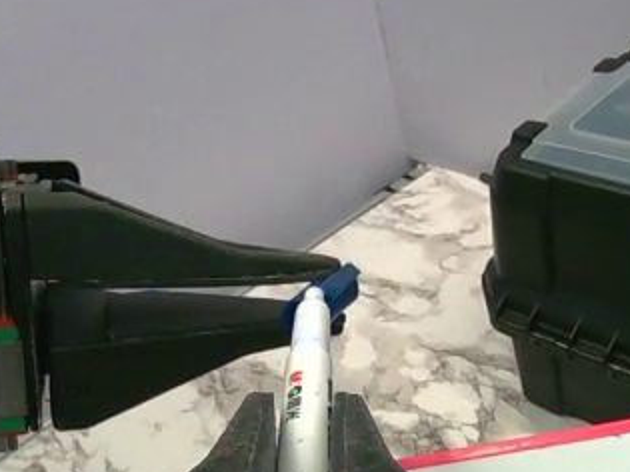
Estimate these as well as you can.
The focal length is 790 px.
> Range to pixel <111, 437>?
670 millimeters
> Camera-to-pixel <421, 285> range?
730 millimeters
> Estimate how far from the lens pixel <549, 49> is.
702 millimeters
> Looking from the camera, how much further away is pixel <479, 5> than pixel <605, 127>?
270 millimeters
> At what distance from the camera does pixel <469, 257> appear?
746 millimeters
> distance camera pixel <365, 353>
674 millimeters
